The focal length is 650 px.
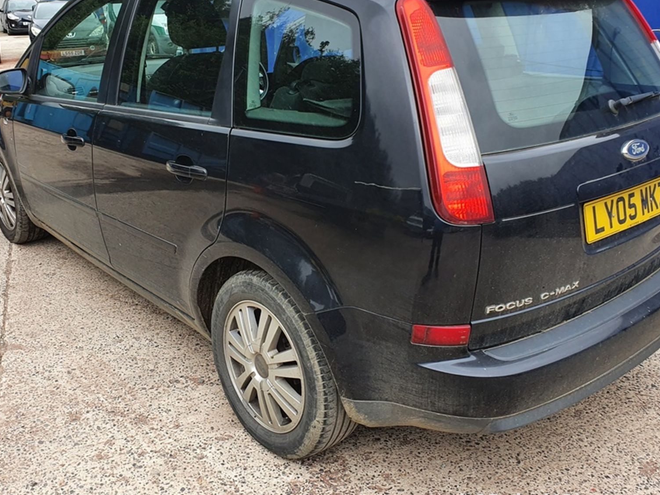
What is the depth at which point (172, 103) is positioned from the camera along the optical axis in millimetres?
2592

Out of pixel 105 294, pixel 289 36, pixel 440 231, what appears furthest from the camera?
pixel 105 294

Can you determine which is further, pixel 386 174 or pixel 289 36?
pixel 289 36

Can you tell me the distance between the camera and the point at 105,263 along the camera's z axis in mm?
3301

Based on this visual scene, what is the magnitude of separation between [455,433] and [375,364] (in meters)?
0.54

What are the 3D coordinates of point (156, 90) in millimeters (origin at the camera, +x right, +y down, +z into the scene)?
(-735, -668, 2690)

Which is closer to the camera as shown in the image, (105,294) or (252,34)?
(252,34)

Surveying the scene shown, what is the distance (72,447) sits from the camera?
2497mm

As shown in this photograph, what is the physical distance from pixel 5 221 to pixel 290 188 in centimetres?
327

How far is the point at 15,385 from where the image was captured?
9.45 ft

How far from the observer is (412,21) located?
6.09 ft

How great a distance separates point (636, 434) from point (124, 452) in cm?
201

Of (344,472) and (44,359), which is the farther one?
(44,359)

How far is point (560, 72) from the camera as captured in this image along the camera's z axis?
211 cm

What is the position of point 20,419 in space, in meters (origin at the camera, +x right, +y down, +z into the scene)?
(-1.28, 0.72, 2.65)

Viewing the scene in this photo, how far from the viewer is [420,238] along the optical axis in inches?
70.3

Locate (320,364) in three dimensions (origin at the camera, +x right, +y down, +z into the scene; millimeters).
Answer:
(-34, 387, 2161)

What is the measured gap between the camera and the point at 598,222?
2.05 meters

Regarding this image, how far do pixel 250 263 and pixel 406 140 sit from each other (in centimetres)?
87

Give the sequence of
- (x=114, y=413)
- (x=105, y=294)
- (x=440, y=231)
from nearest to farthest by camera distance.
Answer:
(x=440, y=231) → (x=114, y=413) → (x=105, y=294)

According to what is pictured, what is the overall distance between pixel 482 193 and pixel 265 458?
1.35 meters

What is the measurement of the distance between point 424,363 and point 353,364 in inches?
9.6

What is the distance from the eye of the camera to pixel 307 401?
225 cm
